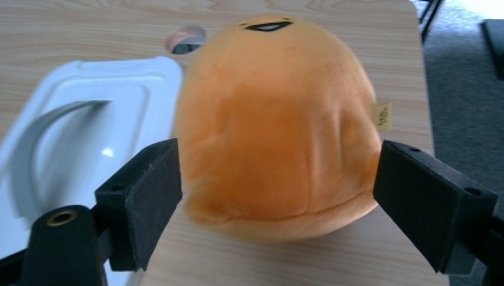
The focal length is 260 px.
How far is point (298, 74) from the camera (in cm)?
12.1
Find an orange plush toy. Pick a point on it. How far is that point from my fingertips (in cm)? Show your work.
Where the fingertips would meet: at (272, 157), depth ≈ 11.2 cm
Orange plush toy: at (277, 134), depth ≈ 11.5 cm
Forward = object depth - fingertip depth = 11.5 - 11.2 = 0.3 cm
Right of the fingertips ≈ 0.3 cm
Down from the fingertips ≈ -1.0 cm
Straight-line distance = √(forward² + right² + down²) = √(0.3² + 0.3² + (-1.0)²) = 1.1 cm
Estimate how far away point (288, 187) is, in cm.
11.5
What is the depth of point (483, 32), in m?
1.02
